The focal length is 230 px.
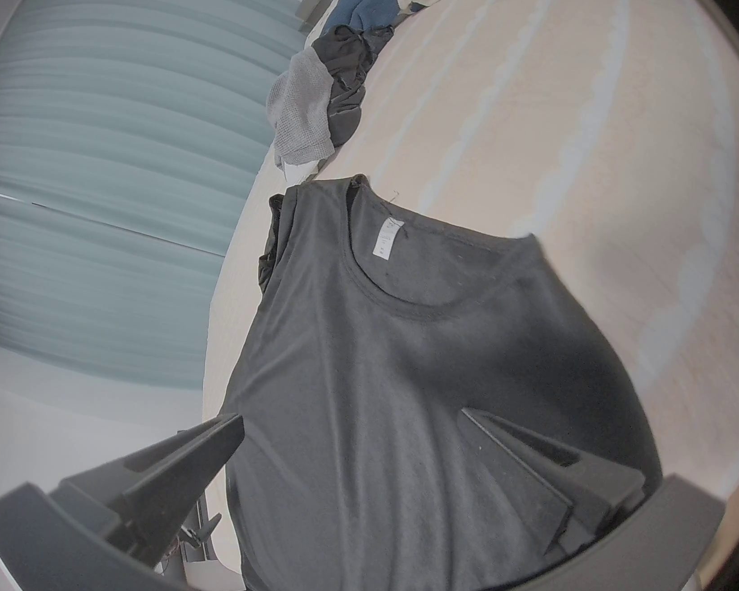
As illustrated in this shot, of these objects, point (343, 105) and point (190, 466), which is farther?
point (343, 105)

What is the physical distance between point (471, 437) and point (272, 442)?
0.868 ft

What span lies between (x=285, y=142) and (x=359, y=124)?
105mm

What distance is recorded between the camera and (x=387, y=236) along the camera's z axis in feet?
0.582

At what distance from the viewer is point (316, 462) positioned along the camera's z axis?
174 mm

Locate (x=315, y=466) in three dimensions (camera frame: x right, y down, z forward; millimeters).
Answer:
(-45, 152, 174)

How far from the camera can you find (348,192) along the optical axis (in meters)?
0.221

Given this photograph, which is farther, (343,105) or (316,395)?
(343,105)

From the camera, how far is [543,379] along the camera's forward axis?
83 mm

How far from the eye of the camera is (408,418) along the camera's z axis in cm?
12.6

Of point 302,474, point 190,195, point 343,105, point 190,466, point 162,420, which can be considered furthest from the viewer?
point 162,420

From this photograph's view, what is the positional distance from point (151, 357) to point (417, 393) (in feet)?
8.285

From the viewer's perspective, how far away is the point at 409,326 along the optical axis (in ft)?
0.473

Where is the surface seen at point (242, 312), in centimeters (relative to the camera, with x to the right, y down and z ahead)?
(-31.4, 4.2, 52.1)

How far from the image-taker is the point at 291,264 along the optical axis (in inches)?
11.50

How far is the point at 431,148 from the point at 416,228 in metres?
0.073

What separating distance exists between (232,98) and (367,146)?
54.61 inches

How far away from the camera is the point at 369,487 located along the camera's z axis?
129 millimetres

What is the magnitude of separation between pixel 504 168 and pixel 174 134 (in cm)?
162.1

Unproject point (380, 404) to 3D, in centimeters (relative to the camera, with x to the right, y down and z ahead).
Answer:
(0.8, 7.2, 14.4)

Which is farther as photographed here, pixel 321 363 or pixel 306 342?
pixel 306 342

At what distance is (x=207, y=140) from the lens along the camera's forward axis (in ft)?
3.244

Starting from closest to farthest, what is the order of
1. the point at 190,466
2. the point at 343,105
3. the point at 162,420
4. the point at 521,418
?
the point at 190,466 → the point at 521,418 → the point at 343,105 → the point at 162,420
